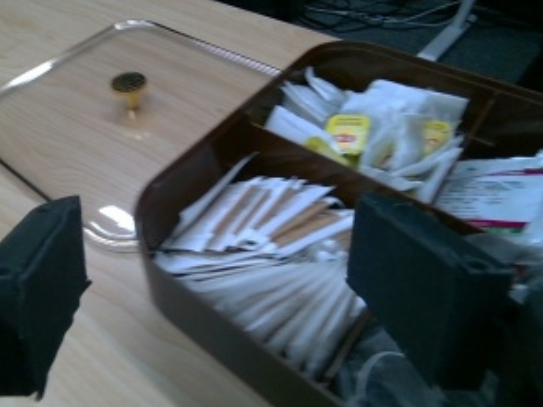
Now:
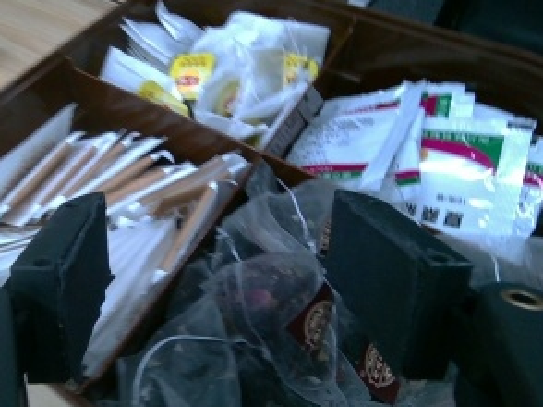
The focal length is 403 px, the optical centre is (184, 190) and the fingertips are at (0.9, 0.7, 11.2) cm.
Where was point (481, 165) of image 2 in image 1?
out of view
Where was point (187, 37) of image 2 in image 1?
[336, 100]
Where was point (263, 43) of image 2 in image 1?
[408, 109]
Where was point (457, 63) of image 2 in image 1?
out of view
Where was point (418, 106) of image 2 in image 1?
out of view
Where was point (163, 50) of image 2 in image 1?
[319, 110]
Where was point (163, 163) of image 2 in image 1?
[335, 208]
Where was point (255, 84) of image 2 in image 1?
[408, 144]
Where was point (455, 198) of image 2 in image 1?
out of view
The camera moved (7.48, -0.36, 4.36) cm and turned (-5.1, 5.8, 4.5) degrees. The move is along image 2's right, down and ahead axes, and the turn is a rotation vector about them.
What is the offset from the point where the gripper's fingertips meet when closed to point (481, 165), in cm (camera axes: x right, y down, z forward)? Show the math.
Same point in image 1: out of view, so can't triangulate
Estimated depth: about 18.4 cm
Right of the camera = (x - centre x) * depth / focal length = (481 - 184) * 18.4 / 403 = 13.6 cm
Down from the camera = (y - centre y) * depth / focal length = (165 - 190) * 18.4 / 403 = -1.1 cm
From the fingertips = (right, down, depth) - fingertips = (13.6, -1.1, 18.4) - (0.9, 0.7, 11.2) = (12.7, -1.8, 7.2) cm
Between the fingers? no
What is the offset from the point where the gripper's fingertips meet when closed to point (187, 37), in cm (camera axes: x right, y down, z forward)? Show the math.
Same point in image 1: (336, 100)
Lens distortion: small
Corrected for the turn = (336, 100) rotated by (5.1, -5.8, -4.5) degrees = (285, 55)
Shift in x = 285 - 187 = 98 px
Pixels from centre = 285 - 184 = 101 px
Depth = (focal length * move right - pixels from centre * move ahead) / shift = (403 * 7.48 - 101 * 4.36) / 98 = (3014.44 - 440.36) / 98 = 2574.08 / 98 = 26.3 cm
Right of the camera = (x - centre x) * depth / focal length = (187 - 184) * 26.3 / 403 = 0.2 cm
Down from the camera = (y - centre y) * depth / focal length = (37 - 190) * 26.3 / 403 = -10.0 cm
From the fingertips = (right, down, depth) - fingertips = (0.2, -10.0, 26.3) - (0.9, 0.7, 11.2) = (-0.7, -10.7, 15.1) cm
Between the fingers? no
